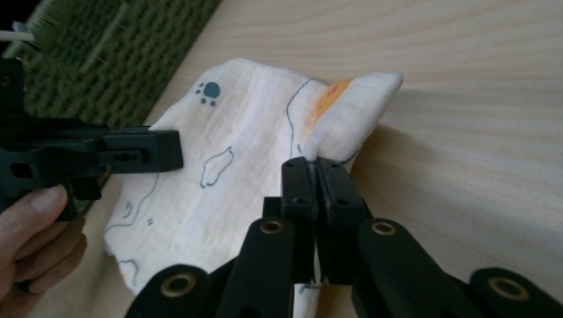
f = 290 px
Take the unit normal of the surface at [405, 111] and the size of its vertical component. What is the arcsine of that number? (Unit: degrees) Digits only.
90
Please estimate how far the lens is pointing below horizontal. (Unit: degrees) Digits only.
44
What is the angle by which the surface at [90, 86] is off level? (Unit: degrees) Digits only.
89
